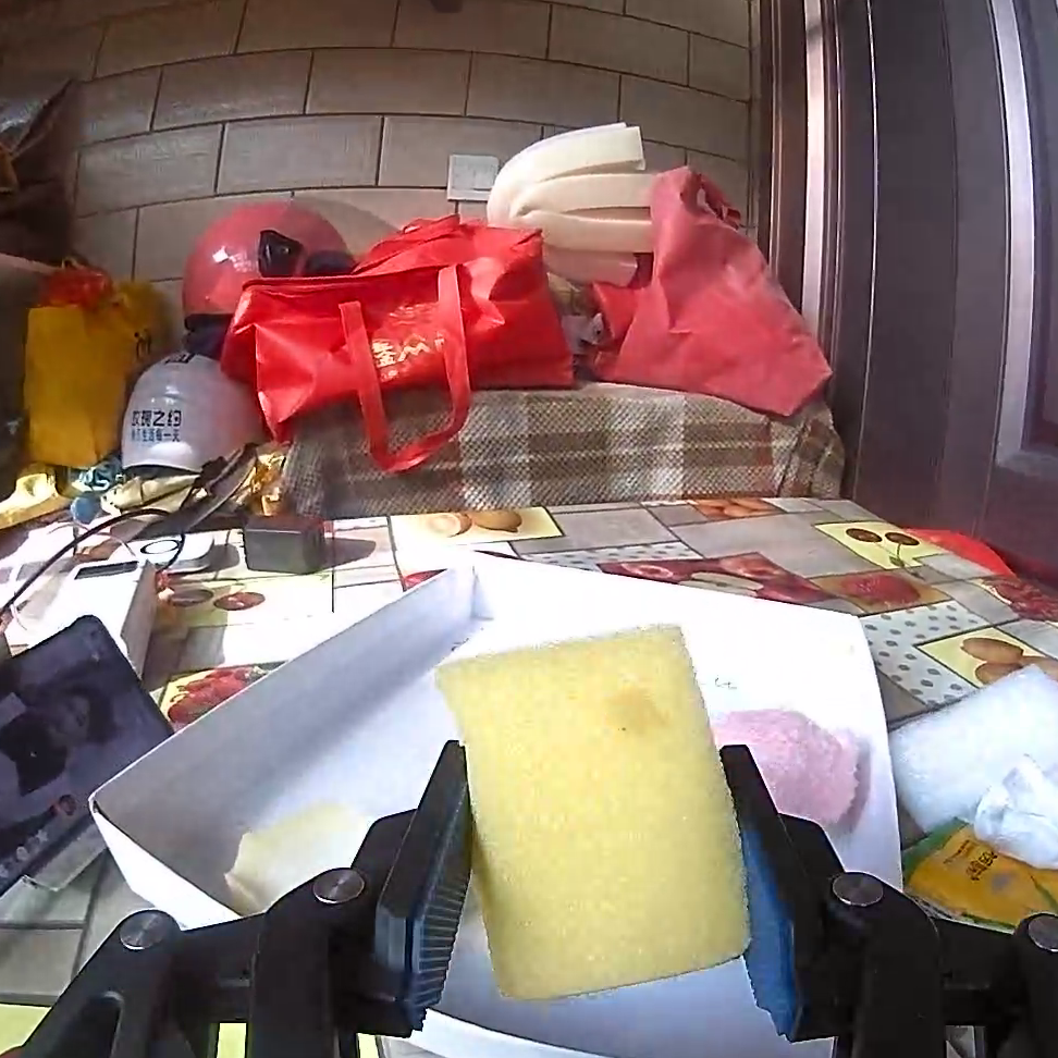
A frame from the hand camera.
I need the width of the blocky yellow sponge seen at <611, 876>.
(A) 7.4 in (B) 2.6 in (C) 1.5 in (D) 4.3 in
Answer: (C) 1.5 in
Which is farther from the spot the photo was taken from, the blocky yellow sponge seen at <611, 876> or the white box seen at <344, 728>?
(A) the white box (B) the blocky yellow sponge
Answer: (A) the white box
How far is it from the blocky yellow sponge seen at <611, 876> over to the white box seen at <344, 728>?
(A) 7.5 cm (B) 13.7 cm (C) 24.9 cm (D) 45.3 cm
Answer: (C) 24.9 cm
